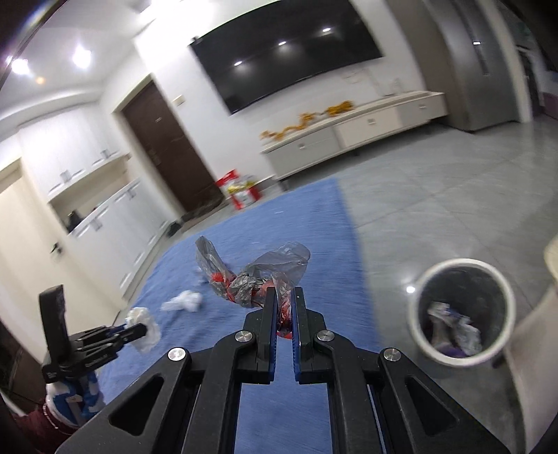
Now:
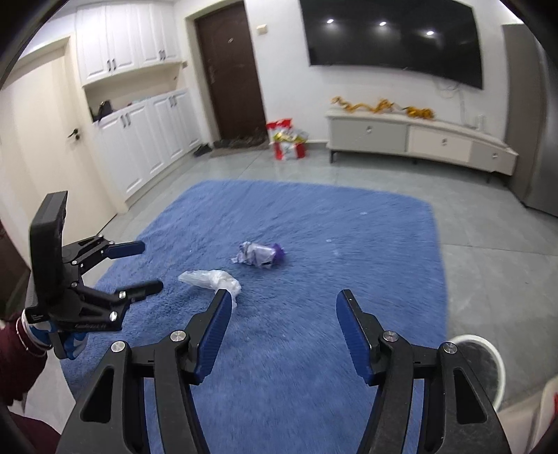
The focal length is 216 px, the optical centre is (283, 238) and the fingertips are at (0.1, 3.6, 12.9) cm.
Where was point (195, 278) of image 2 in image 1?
[172, 304]
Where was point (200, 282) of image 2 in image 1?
[176, 305]
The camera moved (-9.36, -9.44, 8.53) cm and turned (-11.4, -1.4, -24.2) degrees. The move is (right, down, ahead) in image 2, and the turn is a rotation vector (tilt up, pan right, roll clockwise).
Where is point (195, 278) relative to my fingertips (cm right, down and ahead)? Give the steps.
In image 1: (172, 304)
Lens distortion: noticeable, but triangulation still works here
Corrected for the turn = (172, 304) rotated by (11.4, 1.4, 24.2) degrees = (173, 212)
Parallax in y = 212 − 278 = -66 px
Pixels from centre = 212 − 238 = -26 px
Depth = (focal length × move down − pixels from centre × move ahead) ÷ parallax = (216 × (-9.44) − (-26) × 8.53) ÷ (-66) = (-2039.04 − (-221.78)) ÷ (-66) = -1817.26 ÷ (-66) = 27.5 cm
Right of the camera ≈ -12.2 cm
Down from the camera ≈ 5.5 cm
Offset = (right, down, depth) − fingertips = (-12.2, 5.5, 27.5) − (0.1, 3.6, 12.9) = (-12.3, 1.9, 14.6) cm
Between the fingers? no
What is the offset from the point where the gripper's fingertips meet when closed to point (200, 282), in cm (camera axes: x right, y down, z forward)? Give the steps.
In image 1: (176, 305)
Lens distortion: noticeable, but triangulation still works here
Corrected for the turn = (176, 305) rotated by (11.4, 1.4, 24.2) degrees = (176, 214)
Parallax in y = 214 − 282 = -68 px
Pixels from centre = 214 − 238 = -24 px
Depth = (focal length × move down − pixels from centre × move ahead) ÷ parallax = (216 × (-9.44) − (-24) × 8.53) ÷ (-68) = (-2039.04 − (-204.72)) ÷ (-68) = -1834.32 ÷ (-68) = 27.0 cm
Right of the camera ≈ -11.2 cm
Down from the camera ≈ 5.9 cm
Offset = (right, down, depth) − fingertips = (-11.2, 5.9, 27.0) − (0.1, 3.6, 12.9) = (-11.3, 2.3, 14.1) cm
Between the fingers? no
